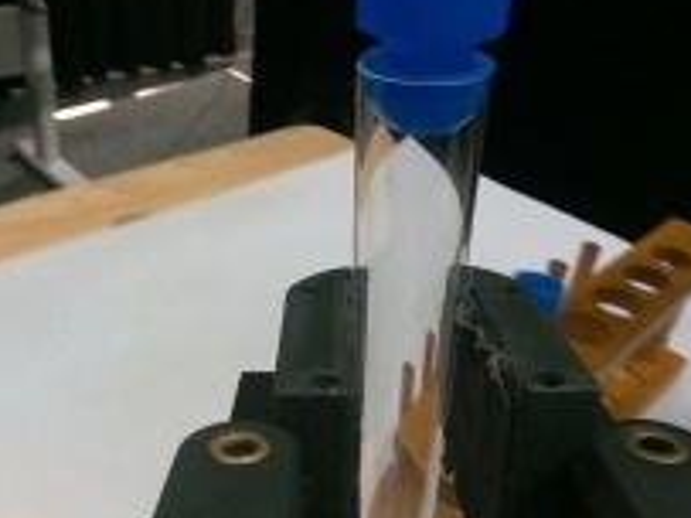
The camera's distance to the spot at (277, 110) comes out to 1.636 m.
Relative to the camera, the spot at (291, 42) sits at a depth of 1.520 m.
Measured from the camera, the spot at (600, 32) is 1.023 m away.
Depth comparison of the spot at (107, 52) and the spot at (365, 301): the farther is the spot at (107, 52).
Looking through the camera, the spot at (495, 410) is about 0.078 m away.
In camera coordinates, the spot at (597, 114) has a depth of 1.061 m.
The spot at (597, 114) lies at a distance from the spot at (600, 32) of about 0.109 m.
